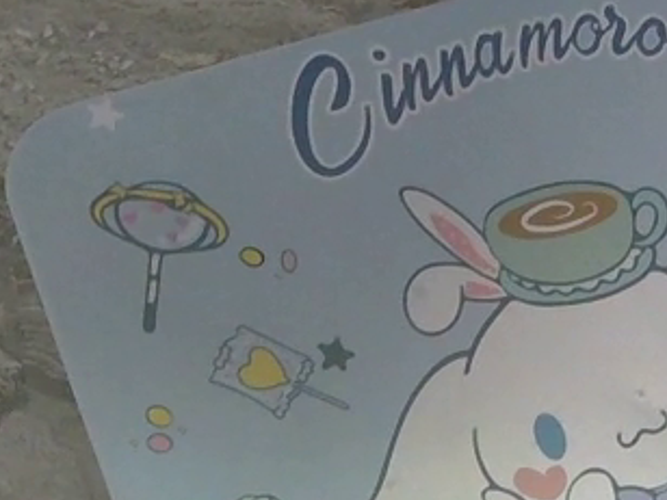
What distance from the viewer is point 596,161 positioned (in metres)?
0.16

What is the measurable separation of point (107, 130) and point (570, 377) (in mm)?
92

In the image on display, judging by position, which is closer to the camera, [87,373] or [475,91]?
[87,373]

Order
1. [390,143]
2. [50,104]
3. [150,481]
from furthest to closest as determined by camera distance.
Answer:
[50,104], [390,143], [150,481]

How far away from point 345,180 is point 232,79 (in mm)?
28

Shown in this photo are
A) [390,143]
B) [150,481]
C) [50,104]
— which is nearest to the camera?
[150,481]

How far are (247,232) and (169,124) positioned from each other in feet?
0.08

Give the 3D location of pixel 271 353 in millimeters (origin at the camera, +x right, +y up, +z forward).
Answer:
(-10, -18, 142)

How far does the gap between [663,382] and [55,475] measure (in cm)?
13.8

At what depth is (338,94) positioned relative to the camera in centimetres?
15.8

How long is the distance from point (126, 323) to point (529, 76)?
8.8cm

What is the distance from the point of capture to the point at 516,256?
15.4 centimetres

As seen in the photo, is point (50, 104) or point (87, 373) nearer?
point (87, 373)

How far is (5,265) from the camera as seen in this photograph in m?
0.21

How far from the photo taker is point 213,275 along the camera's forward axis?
0.14 m

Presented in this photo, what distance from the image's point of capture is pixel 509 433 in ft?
0.47

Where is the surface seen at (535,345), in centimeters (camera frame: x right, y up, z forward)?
(3.6, -1.7, 15.0)

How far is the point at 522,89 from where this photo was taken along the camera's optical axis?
164mm

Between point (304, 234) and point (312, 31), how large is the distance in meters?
0.11

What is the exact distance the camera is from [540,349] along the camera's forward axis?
15.0 centimetres

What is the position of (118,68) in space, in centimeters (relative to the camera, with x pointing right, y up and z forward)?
(-5.8, 4.8, 23.2)

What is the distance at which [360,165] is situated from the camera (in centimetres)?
15.4
